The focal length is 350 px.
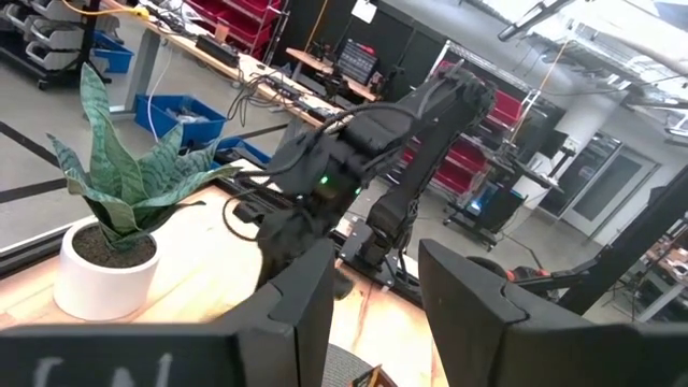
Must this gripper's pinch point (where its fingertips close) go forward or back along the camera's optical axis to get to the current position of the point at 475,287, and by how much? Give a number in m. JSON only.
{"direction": "back", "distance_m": 0.038}

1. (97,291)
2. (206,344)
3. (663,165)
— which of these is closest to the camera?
(206,344)

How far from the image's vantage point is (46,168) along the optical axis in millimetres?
1776

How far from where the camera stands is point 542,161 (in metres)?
3.736

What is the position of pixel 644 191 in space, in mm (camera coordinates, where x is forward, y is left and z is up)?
(4353, -3765, 60)

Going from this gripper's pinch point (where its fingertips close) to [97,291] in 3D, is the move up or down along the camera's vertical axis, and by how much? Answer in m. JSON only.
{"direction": "down", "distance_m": 0.080}

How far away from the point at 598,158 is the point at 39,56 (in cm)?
572.0

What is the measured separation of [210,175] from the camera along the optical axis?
0.339 meters

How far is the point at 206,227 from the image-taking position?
603 mm

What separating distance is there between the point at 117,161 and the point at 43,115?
99.50 inches

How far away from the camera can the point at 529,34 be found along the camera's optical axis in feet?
14.028

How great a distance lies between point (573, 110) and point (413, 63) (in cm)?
209.7

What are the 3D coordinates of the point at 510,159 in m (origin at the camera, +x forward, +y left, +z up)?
(3.762, -1.771, 0.402)

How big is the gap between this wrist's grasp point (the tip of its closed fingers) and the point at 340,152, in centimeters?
28.7

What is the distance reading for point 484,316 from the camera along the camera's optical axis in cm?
6.6

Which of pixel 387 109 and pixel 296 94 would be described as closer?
pixel 387 109

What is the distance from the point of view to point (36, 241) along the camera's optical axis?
405 millimetres

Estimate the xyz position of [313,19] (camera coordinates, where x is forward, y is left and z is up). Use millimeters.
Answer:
(4517, 437, 2306)

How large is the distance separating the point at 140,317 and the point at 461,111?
54.3cm

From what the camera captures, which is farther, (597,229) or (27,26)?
(597,229)

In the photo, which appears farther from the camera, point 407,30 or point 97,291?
point 407,30

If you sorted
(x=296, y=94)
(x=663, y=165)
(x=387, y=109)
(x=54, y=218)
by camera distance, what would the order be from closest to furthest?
(x=387, y=109), (x=54, y=218), (x=296, y=94), (x=663, y=165)

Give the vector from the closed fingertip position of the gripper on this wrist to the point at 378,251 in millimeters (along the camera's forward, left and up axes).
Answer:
(594, -55, -91)

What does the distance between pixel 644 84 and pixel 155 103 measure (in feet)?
17.410

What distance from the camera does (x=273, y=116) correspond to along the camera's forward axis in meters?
4.170

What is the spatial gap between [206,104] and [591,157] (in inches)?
180.93

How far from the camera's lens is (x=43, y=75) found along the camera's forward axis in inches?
92.37
